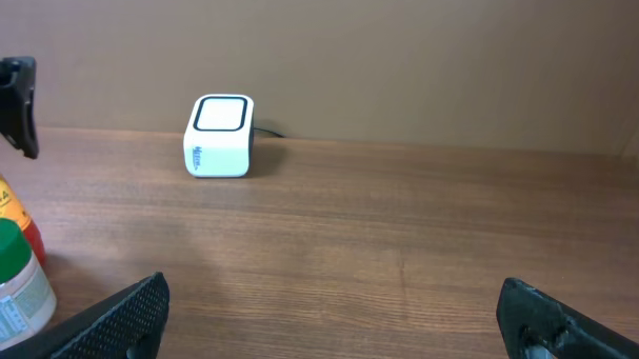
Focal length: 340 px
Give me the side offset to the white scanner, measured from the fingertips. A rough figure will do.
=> 16 cm to the left
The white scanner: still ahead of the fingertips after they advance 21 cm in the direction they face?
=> yes
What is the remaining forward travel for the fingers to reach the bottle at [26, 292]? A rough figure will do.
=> approx. 11 cm
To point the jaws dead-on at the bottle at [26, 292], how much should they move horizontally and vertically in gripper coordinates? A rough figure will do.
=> 22 cm to the left, then 11 cm down
